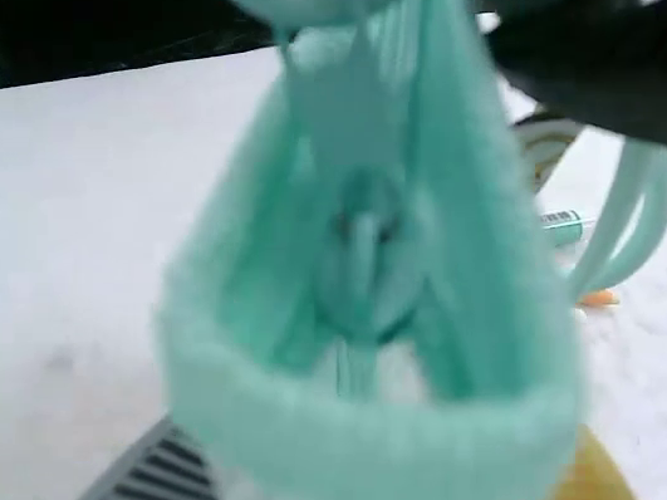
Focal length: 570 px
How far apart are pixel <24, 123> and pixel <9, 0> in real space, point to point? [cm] The actual distance between pixel <24, 123> and pixel <9, 0> is close to 29.9 cm.
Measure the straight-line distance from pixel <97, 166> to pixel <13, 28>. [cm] The direct distance between pixel <97, 166> and pixel <13, 28> works out to 38.9 cm.
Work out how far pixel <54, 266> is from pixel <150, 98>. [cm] The distance of pixel <54, 266> from pixel <150, 98> is about 17.6 cm.
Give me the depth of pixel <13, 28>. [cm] The scene depth at pixel <13, 28> is 65.1 cm.
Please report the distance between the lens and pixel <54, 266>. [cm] The distance between the camera and pixel <54, 266> comes out to 32.6 cm.
